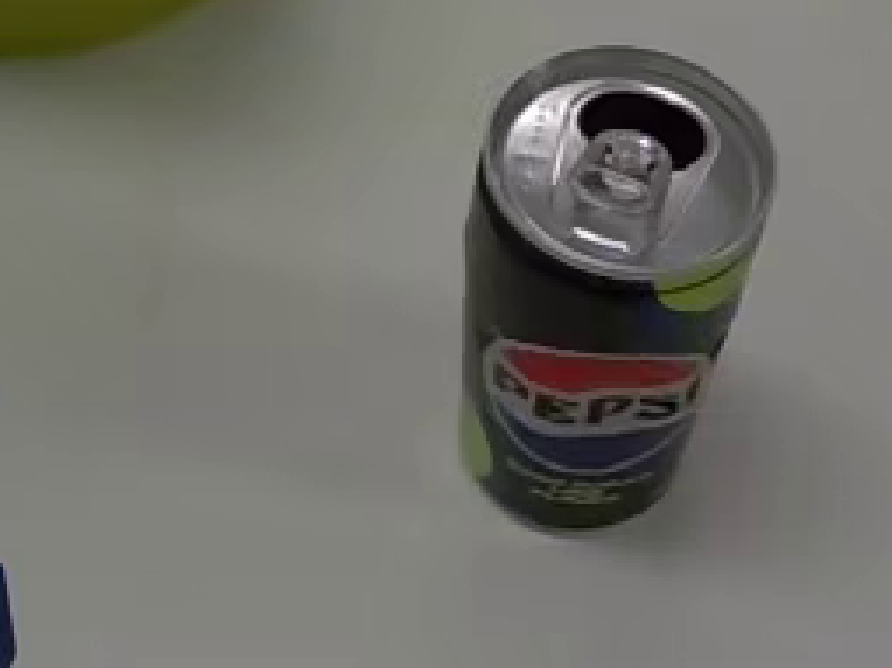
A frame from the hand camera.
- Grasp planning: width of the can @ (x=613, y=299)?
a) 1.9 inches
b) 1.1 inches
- a)
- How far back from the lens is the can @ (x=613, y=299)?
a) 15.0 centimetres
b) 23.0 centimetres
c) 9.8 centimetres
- b)
